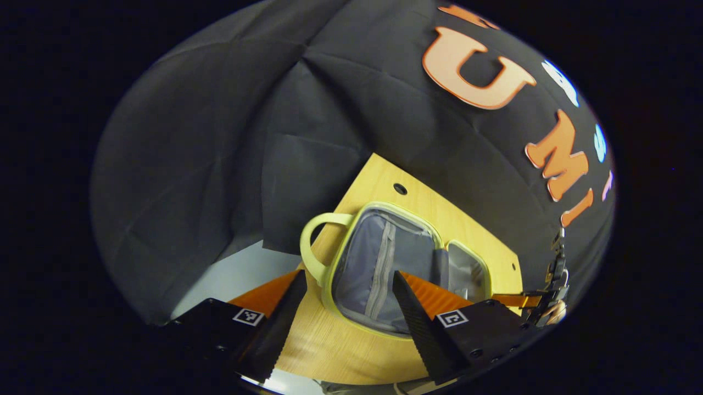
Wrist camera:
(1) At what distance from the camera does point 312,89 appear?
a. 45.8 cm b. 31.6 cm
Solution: a
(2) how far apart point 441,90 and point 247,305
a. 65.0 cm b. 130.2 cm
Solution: a
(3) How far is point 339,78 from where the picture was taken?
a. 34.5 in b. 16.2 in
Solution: b
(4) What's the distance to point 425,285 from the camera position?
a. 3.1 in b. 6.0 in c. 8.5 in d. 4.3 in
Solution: d
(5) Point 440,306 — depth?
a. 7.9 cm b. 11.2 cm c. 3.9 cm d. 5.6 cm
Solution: a
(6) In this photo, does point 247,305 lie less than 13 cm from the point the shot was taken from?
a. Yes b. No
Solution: a
